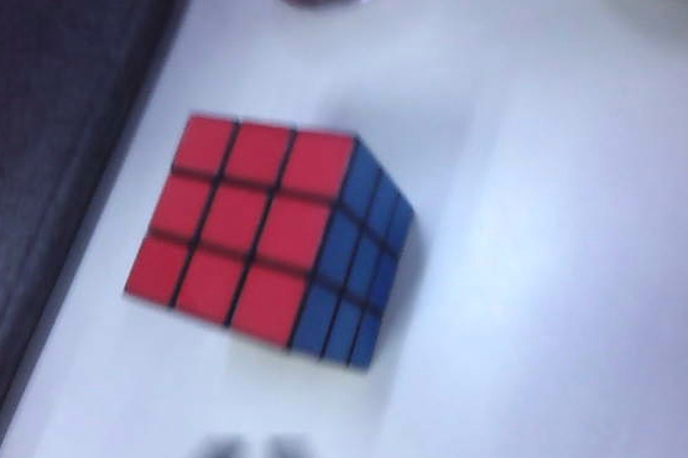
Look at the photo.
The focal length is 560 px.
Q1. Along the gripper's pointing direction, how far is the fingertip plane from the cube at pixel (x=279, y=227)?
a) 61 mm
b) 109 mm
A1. a) 61 mm

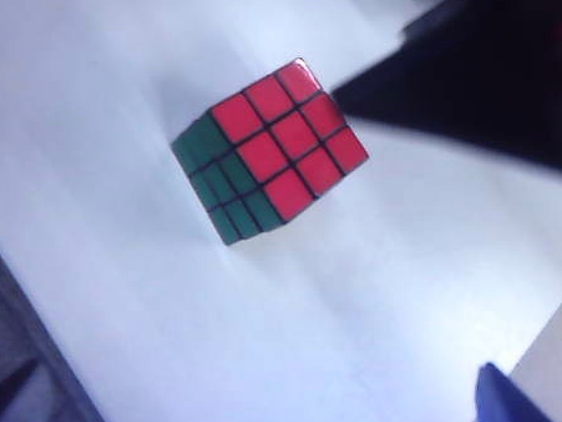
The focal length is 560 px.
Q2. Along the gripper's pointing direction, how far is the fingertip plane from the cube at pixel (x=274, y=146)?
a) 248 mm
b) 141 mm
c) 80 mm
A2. b) 141 mm

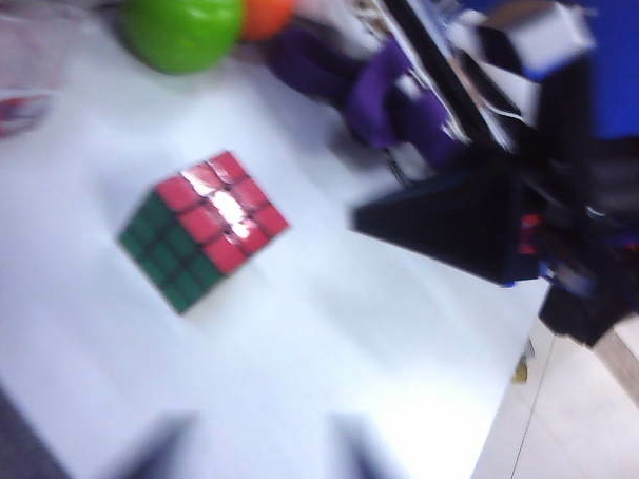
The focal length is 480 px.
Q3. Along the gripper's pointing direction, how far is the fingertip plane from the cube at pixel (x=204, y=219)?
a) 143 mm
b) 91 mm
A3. a) 143 mm

